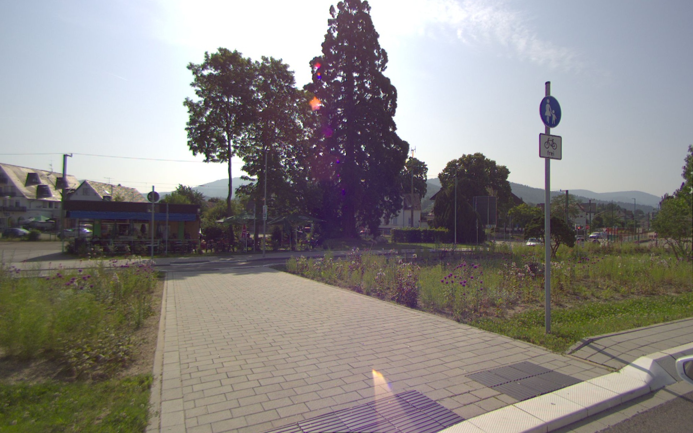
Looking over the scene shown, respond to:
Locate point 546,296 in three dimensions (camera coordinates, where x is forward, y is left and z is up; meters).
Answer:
(7.80, -4.33, -1.62)

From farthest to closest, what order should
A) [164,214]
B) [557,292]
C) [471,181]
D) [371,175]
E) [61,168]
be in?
[471,181] → [61,168] → [371,175] → [164,214] → [557,292]

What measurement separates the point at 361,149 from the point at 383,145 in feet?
8.14

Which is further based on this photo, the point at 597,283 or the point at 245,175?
the point at 245,175

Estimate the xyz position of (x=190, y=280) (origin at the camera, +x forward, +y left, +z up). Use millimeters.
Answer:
(10375, 4620, -1710)

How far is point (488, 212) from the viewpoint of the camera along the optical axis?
52.2 metres

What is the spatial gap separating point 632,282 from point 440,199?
4184 cm

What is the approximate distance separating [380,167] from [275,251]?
67.6 feet

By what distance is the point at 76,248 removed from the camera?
23.8 metres

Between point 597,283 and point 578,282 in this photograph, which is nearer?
point 578,282

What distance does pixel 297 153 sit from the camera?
31614 millimetres

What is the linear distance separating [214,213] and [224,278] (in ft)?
83.9

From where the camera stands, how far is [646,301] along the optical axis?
7533 millimetres

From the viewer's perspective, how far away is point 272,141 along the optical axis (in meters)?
32.8

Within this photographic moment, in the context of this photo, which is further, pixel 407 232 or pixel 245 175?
pixel 407 232

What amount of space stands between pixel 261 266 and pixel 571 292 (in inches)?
430

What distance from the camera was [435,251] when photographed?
16.9 metres

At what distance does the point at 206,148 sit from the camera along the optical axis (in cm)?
3214

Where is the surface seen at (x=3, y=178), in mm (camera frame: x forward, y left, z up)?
(78944, 76805, 8679)

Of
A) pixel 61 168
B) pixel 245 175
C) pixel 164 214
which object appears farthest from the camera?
pixel 61 168

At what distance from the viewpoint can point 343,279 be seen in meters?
10.4

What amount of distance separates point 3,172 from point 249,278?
10182cm

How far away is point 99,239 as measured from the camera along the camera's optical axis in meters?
25.2
